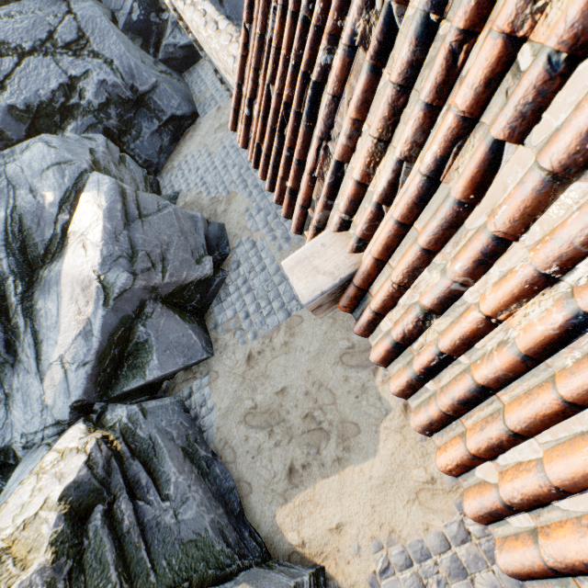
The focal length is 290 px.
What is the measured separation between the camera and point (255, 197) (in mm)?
7074

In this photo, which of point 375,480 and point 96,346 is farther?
point 96,346

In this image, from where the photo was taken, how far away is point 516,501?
1.05m

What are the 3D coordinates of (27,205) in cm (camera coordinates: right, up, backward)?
(-564, 187, -621)

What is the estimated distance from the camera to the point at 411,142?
1.27m

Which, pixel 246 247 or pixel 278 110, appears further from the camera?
pixel 246 247

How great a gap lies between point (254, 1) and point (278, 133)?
1.14 m

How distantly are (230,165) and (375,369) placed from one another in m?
6.55

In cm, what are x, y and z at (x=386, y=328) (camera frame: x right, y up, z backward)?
(49, -18, -157)

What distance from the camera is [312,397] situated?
4.74 m

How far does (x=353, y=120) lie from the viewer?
1.55 metres

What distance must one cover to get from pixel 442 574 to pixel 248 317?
4.55m

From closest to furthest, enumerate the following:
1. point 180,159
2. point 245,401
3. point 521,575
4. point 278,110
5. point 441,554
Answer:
point 521,575 < point 278,110 < point 441,554 < point 245,401 < point 180,159

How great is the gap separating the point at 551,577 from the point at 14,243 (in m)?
8.52

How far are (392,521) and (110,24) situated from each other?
44.6 feet

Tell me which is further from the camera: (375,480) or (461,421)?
(375,480)

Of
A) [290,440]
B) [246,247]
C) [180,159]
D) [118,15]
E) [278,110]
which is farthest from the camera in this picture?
[118,15]

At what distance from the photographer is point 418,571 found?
346 centimetres

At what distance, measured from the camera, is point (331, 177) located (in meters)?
1.78

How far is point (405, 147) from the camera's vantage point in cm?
129

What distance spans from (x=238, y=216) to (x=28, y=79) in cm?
717

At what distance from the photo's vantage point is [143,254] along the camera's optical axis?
539cm

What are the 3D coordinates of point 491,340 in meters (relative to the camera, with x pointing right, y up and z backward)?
(0.74, -0.17, -1.10)
